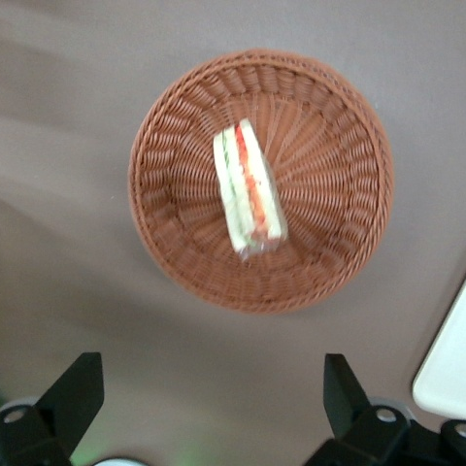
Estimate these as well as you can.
[request] How wide does the basket measure?
[reply] 0.289 metres
[request] How far does the sandwich lie from the point of view of this shot?
[reply] 0.371 metres
[request] Roughly how far is the basket at (349, 232) from the sandwich at (248, 189) in the actual scene?
[reply] 0.148 metres
[request] What's the distance to the basket from the camera position?
[reply] 0.447 metres
